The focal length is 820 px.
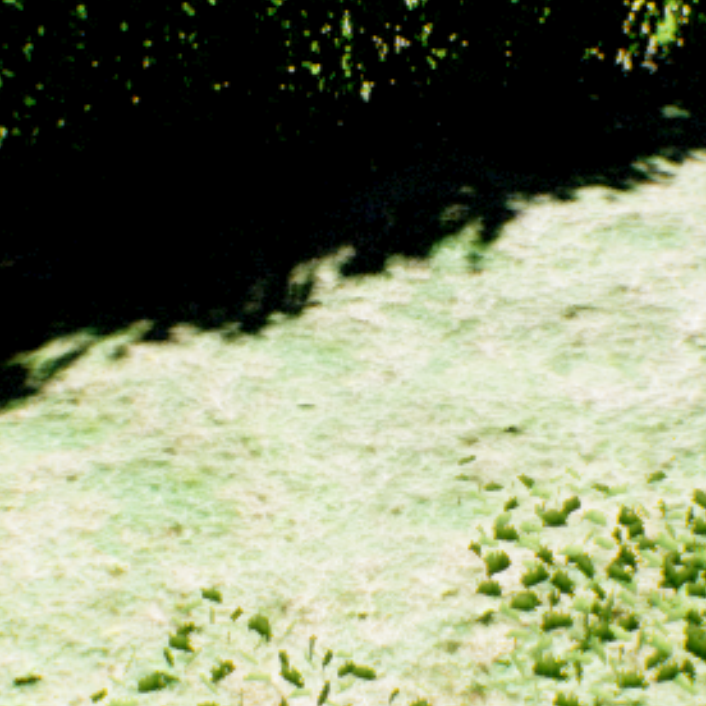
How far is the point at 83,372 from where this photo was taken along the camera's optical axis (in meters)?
4.42

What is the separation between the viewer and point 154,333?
477 cm

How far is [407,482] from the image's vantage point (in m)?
3.78

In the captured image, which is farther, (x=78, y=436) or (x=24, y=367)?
(x=24, y=367)

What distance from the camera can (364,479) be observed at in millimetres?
3773

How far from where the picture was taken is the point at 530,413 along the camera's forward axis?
14.0 feet

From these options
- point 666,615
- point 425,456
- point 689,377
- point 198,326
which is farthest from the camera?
point 198,326

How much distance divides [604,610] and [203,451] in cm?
195

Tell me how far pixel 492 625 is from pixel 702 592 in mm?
830

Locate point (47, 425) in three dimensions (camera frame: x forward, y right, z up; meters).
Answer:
(4.07, -1.53, -0.38)

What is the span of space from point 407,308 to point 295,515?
2031mm

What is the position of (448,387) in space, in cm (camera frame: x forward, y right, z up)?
(446, 52, -21)

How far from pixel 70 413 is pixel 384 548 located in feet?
6.03

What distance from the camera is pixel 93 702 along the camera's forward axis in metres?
2.58

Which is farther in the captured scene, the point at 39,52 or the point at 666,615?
the point at 39,52

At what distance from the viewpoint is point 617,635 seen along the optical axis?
113 inches

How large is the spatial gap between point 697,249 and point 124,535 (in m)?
4.17

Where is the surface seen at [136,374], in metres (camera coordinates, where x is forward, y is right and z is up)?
(4.37, -1.16, -0.14)

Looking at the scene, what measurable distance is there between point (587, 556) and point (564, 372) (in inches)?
59.9

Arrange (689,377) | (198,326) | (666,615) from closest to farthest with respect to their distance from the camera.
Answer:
(666,615) → (689,377) → (198,326)

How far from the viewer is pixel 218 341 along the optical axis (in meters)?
4.73

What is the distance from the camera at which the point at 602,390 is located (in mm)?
4427

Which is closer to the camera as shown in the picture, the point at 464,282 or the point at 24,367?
the point at 24,367
